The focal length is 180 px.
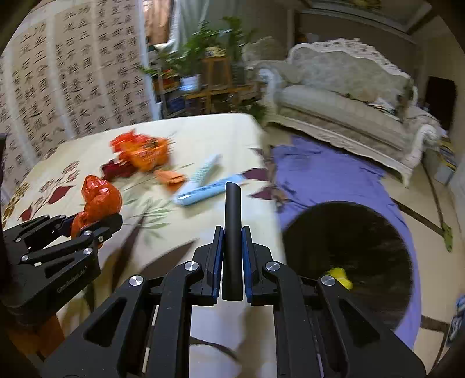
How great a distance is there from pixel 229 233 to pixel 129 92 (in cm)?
123.4

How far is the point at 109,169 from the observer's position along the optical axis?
0.24 metres

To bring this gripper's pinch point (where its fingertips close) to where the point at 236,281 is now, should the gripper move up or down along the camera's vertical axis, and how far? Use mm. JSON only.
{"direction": "down", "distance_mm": 20}

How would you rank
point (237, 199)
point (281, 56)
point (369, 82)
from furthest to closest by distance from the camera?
point (281, 56) → point (369, 82) → point (237, 199)

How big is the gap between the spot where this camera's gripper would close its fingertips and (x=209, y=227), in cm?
6.4

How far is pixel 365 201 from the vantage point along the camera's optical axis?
978 millimetres

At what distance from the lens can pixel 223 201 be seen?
21.4 cm

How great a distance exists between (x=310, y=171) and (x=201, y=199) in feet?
3.87

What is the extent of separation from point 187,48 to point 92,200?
1.42m

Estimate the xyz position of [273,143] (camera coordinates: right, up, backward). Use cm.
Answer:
(35.5, 39.5, -152.9)

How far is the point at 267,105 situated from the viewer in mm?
1604

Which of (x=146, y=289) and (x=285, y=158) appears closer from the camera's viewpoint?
(x=146, y=289)

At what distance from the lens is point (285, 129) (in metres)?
1.72

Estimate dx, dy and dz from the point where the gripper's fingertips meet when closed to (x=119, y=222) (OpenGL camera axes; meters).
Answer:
(-0.112, 0.003, -0.018)

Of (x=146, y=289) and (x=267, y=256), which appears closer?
(x=146, y=289)

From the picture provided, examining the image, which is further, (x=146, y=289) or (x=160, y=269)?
(x=160, y=269)

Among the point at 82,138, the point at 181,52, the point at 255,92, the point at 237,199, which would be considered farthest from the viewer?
the point at 255,92

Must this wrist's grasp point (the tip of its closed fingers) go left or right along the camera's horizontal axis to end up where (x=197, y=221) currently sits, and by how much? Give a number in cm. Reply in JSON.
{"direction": "left", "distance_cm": 4.0}

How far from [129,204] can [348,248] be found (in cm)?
42.4

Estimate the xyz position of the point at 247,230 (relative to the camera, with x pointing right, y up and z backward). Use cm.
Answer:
(0.9, -2.8, -11.4)

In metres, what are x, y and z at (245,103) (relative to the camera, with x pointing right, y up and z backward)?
(0.110, 0.798, -1.577)

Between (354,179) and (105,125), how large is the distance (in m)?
1.78

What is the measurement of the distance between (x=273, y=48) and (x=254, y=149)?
3856 mm

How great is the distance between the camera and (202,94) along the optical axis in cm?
123.6

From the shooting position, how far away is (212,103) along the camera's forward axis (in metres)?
1.40

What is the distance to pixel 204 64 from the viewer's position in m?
1.14

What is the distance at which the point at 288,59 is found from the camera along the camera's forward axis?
6.024ft
